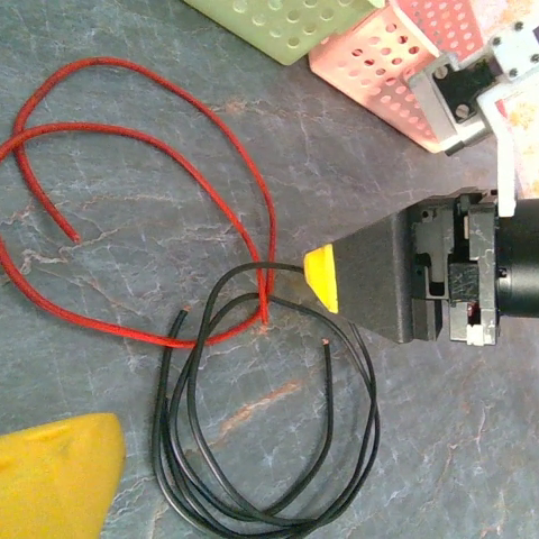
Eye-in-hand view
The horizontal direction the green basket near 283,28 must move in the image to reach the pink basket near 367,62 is right.
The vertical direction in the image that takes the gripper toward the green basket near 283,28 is up.
